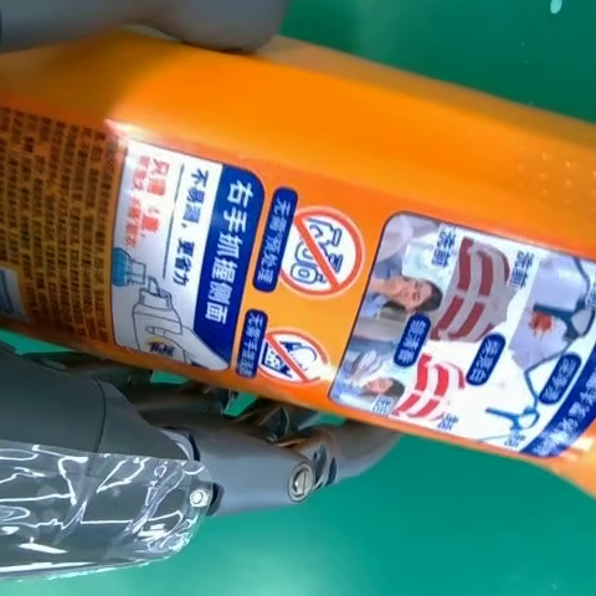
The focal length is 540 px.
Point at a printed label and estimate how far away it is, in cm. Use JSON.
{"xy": [190, 198], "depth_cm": 10.0}
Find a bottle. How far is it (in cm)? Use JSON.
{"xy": [292, 224], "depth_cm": 9.9}
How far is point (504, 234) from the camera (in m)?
0.096
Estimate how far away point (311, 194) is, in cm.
9.7
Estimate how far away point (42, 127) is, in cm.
10.0
